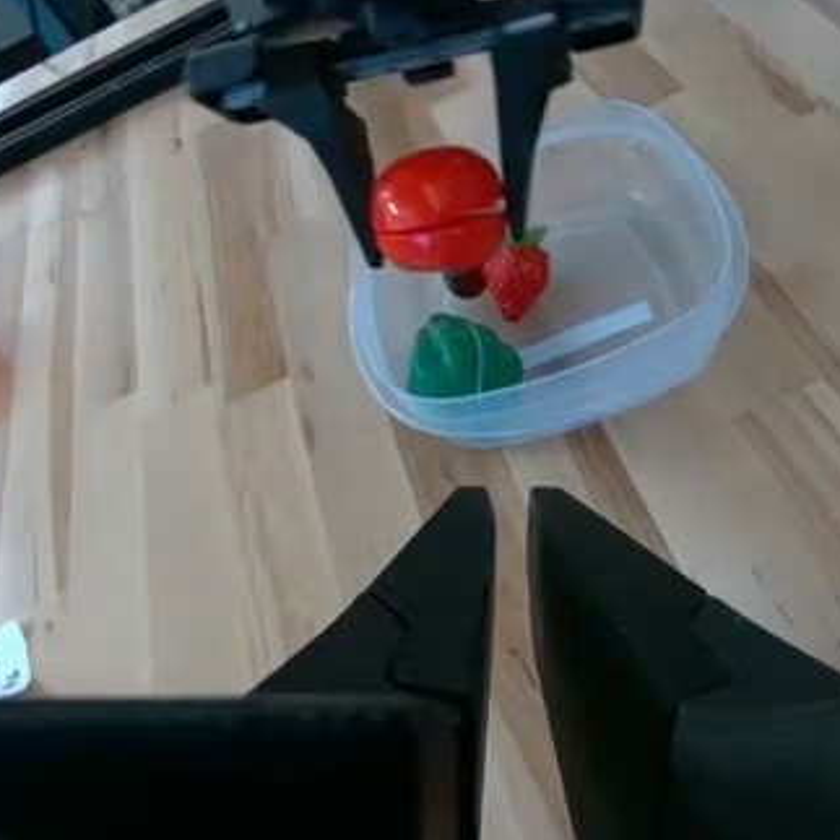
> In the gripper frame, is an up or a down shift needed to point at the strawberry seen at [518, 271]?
down
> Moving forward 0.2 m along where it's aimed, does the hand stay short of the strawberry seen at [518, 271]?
yes
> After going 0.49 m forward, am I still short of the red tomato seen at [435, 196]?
no
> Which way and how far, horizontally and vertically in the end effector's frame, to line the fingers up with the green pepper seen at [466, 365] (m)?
0.002 to the left, 0.058 down
